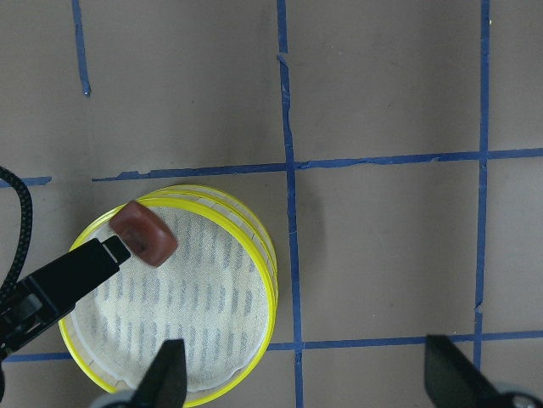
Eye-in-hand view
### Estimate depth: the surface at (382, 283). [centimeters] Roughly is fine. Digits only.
51

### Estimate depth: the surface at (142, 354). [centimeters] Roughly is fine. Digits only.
43

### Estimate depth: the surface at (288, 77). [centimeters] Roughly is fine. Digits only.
47

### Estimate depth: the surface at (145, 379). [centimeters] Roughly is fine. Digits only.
12

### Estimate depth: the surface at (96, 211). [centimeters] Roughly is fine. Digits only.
50

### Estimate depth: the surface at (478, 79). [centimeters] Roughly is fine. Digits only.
47

